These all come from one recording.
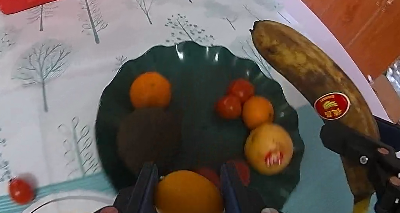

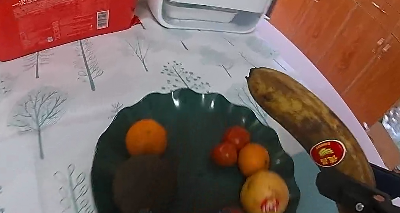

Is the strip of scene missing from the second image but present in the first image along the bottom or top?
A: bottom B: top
A: bottom
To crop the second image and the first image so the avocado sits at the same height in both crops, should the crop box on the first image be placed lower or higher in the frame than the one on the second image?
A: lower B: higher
B: higher
